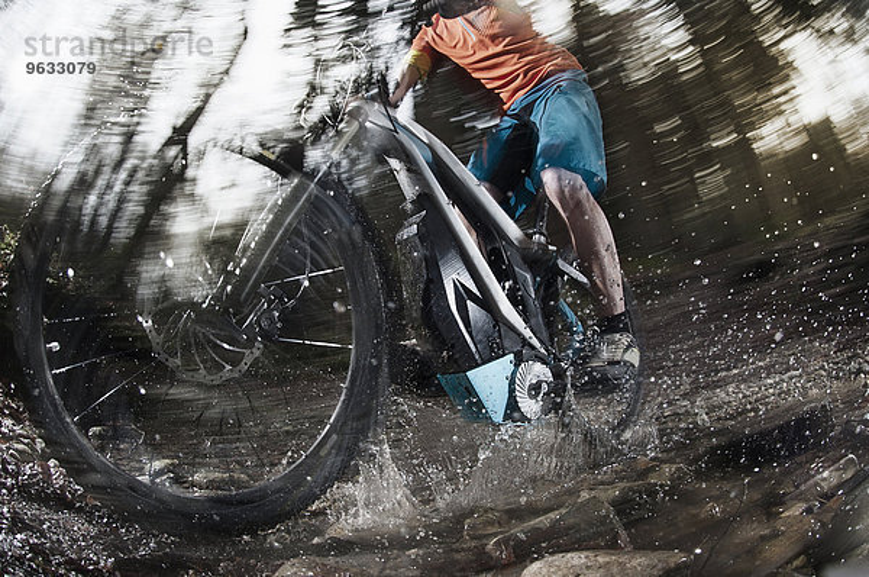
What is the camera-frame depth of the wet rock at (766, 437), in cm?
188.6
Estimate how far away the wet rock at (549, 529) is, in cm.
185.6
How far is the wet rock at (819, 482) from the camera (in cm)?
194.9
